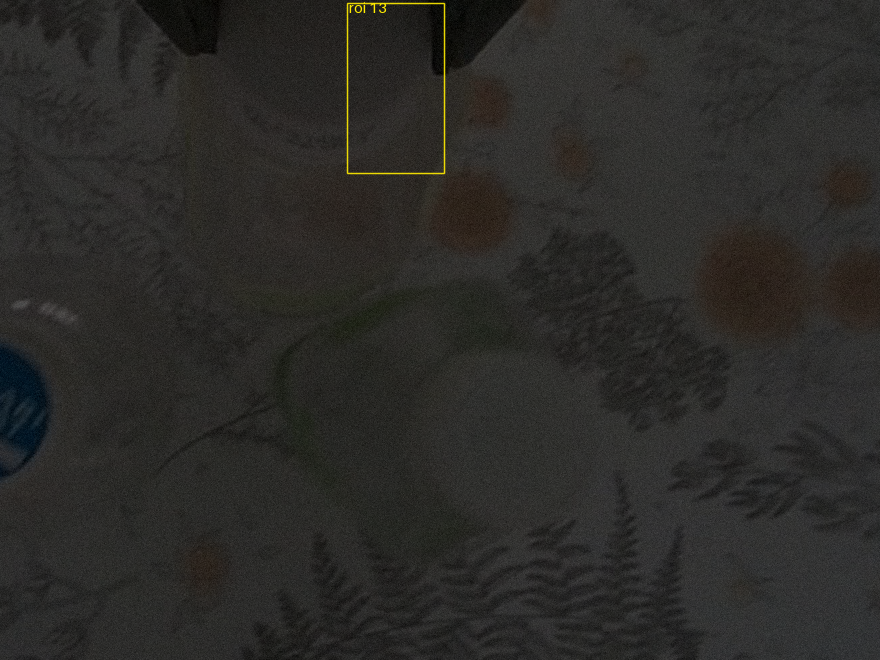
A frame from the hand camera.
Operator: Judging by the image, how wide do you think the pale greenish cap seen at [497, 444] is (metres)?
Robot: about 0.034 m
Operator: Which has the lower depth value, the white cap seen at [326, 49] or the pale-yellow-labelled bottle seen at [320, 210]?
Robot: the white cap
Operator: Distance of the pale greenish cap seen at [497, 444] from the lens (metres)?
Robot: about 0.197 m
